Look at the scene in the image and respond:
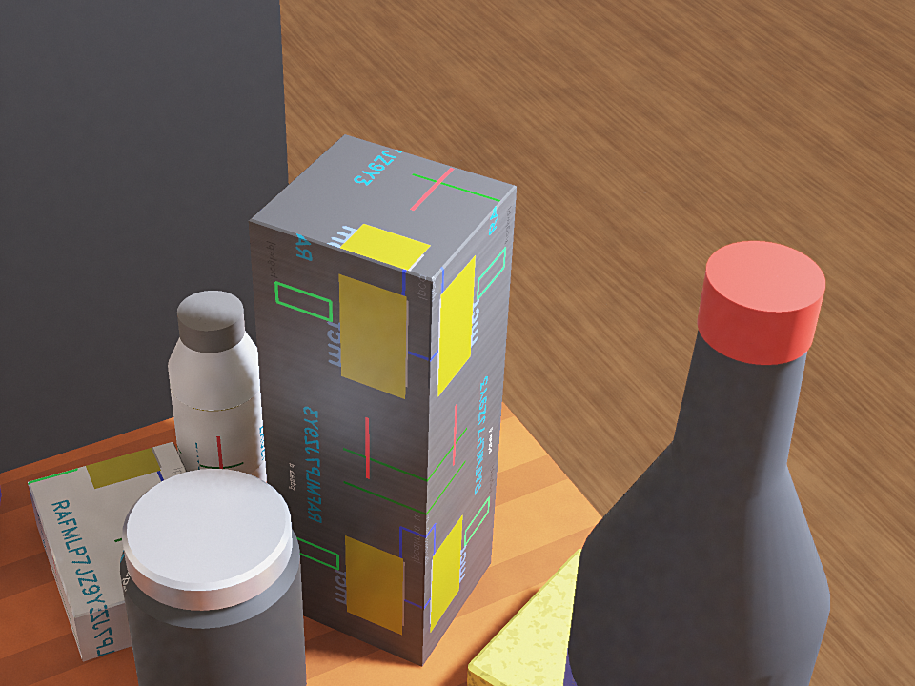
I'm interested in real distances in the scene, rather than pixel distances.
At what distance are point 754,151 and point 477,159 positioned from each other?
0.478 m

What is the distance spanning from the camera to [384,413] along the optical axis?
564 mm

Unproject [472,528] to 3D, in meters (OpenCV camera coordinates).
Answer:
(0.007, 0.082, 0.650)

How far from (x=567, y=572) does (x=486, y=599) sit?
5.1cm

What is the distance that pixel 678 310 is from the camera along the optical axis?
2166 millimetres

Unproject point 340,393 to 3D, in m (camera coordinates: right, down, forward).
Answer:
(-0.045, 0.019, 0.569)

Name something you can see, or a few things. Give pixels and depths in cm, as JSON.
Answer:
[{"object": "box", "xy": [384, 383], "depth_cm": 55.4}]

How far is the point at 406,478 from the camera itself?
58.0 cm

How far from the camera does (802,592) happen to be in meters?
0.420

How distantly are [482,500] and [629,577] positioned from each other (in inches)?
9.19

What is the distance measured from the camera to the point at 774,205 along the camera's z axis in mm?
2390

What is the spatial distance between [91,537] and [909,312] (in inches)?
68.38

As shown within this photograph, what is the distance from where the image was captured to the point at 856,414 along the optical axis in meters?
1.998

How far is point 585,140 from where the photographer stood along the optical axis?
2.526 metres

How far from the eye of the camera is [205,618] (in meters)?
0.552

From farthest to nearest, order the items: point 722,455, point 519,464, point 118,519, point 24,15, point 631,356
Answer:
point 631,356 > point 24,15 > point 519,464 > point 118,519 > point 722,455

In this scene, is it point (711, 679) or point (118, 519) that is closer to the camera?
point (711, 679)

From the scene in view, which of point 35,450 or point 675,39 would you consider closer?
point 35,450
